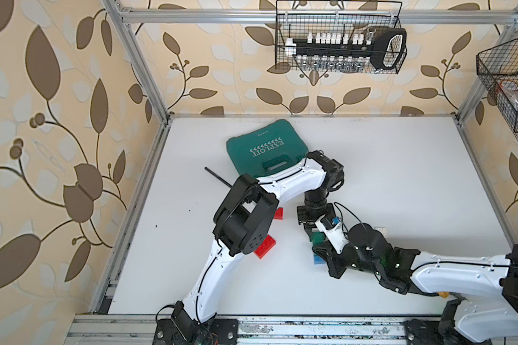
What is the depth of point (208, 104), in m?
1.229
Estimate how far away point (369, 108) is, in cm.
123.8
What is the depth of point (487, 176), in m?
1.109
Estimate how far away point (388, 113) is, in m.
1.253
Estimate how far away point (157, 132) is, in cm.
124.5
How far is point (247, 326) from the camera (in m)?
0.772
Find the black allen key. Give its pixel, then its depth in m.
(228, 184), 1.035 m
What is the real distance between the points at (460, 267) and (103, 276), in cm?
92.6
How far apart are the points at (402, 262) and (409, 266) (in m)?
0.025
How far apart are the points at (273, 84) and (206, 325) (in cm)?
78.2
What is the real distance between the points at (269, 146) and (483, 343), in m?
0.785
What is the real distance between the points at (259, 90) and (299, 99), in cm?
15.8
